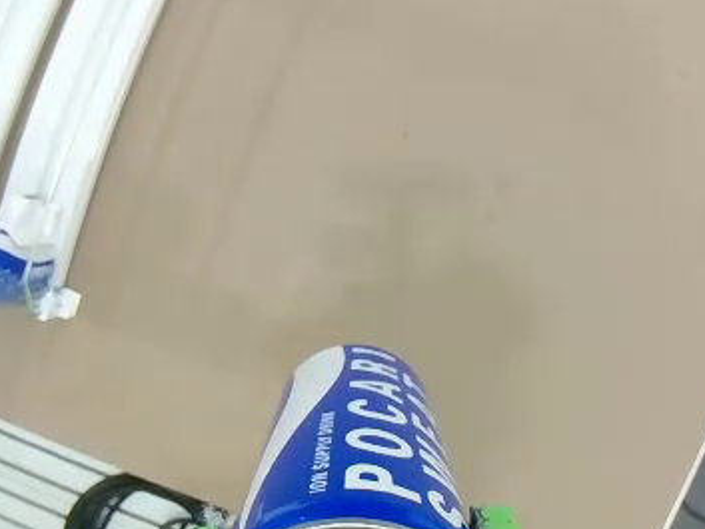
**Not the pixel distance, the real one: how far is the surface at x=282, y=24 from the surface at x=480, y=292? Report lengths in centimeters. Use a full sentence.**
Going straight from the surface at x=282, y=24 to the surface at x=480, y=292 covers 23.0 cm.

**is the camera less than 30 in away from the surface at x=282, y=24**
yes

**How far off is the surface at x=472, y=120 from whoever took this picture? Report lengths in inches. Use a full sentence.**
The camera is separated from the surface at x=472, y=120 by 19.3 in.

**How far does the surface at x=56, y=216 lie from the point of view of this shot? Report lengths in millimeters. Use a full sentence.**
The camera sees the surface at x=56, y=216 at a depth of 481 mm.

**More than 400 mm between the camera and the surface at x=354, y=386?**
no

